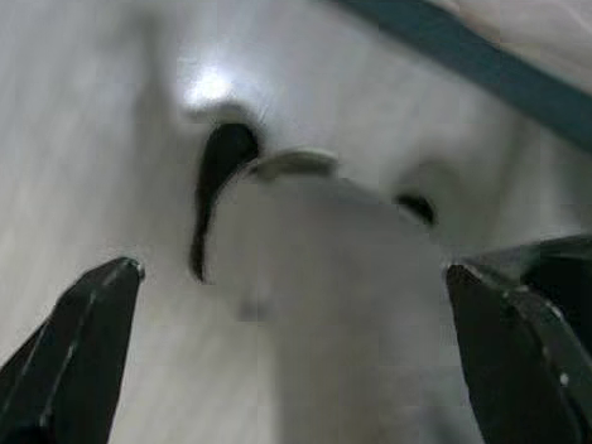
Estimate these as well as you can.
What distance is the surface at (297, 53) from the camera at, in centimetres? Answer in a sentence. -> The estimated depth of the surface at (297, 53) from the camera is 57.2 cm.
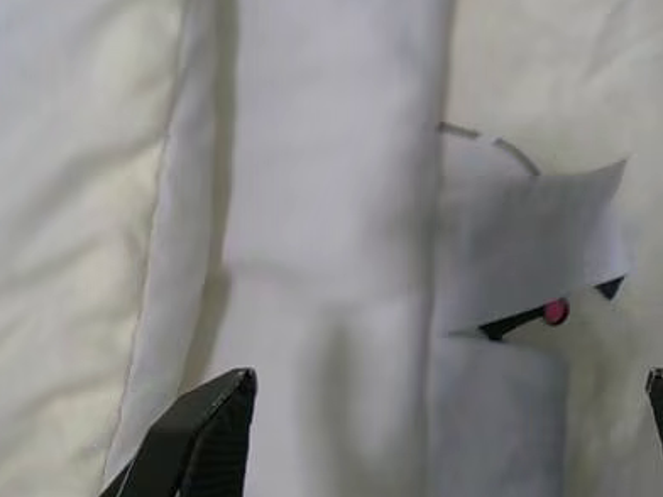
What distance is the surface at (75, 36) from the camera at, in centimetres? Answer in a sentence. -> The estimated depth of the surface at (75, 36) from the camera is 18.6 cm.
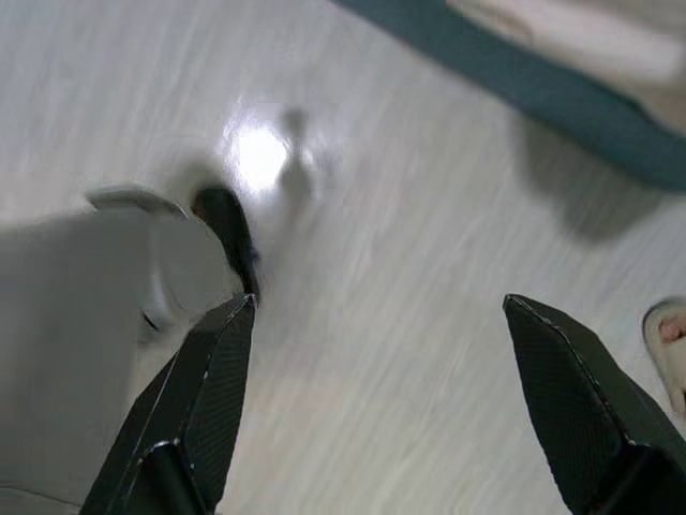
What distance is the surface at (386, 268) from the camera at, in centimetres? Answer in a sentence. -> The estimated depth of the surface at (386, 268) from the camera is 65.2 cm.
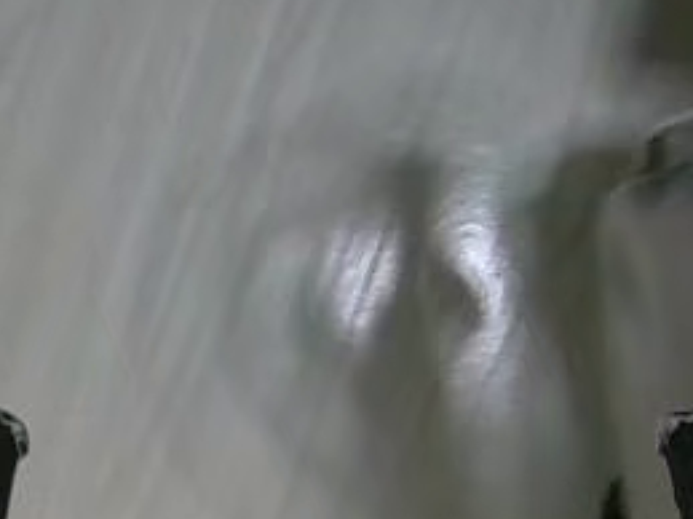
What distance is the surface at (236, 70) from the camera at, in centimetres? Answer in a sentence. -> The estimated depth of the surface at (236, 70) from the camera is 49.2 cm.
